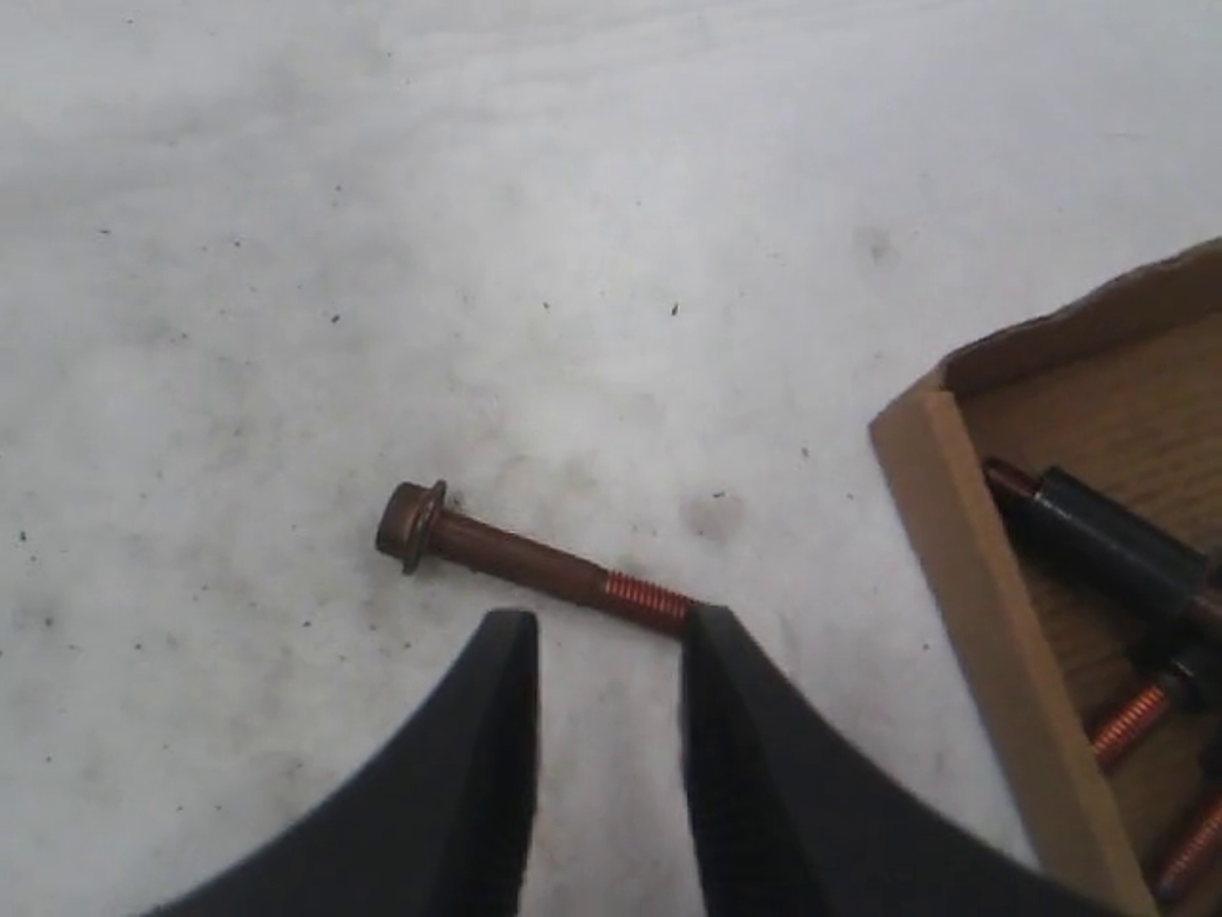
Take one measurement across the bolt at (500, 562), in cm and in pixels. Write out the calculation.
Actual size ~ 5.7 cm
Opposite edges: (386, 509), (632, 624)
Size in pixels = sqrt((632 - 386)**2 + (624 - 509)**2) = 272 px
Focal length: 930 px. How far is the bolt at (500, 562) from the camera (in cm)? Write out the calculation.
Depth = focal length * actual size / size in pixels = 930 * 5.7 / 272 = 19.5 cm
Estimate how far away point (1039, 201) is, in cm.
22.4
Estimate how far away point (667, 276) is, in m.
0.215
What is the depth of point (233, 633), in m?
0.194
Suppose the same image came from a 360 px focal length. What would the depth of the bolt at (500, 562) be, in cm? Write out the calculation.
Depth = focal length * actual size / size in pixels = 360 * 5.7 / 272 = 7.5 cm
